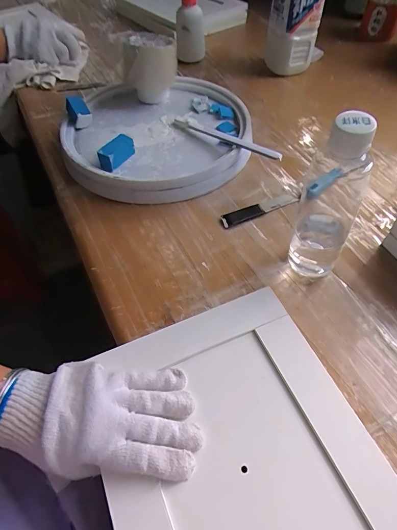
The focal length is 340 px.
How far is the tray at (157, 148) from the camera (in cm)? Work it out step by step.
Edges: (62, 155), (252, 130)
True span parallel to the image plane ≈ 30.1 cm
Span in pixels = √((252 - 62)² + (155 - 130)²) = 192 px
Distance from the camera = focal length · true span / span in pixels = 340 · 30.1 / 192 = 53.3 cm
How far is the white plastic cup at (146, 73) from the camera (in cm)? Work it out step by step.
Edges: (149, 33), (149, 104)
True span parallel to the image plane ≈ 11.9 cm
Span in pixels = 104 - 33 = 71 px
Distance from the camera = focal length · true span / span in pixels = 340 · 11.9 / 71 = 57.0 cm
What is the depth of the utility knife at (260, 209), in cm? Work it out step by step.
Edges: (221, 223), (300, 196)
True span parallel to the image plane ≈ 11.4 cm
Span in pixels = √((300 - 221)² + (223 - 196)²) = 83 px
Distance from the camera = focal length · true span / span in pixels = 340 · 11.4 / 83 = 46.7 cm
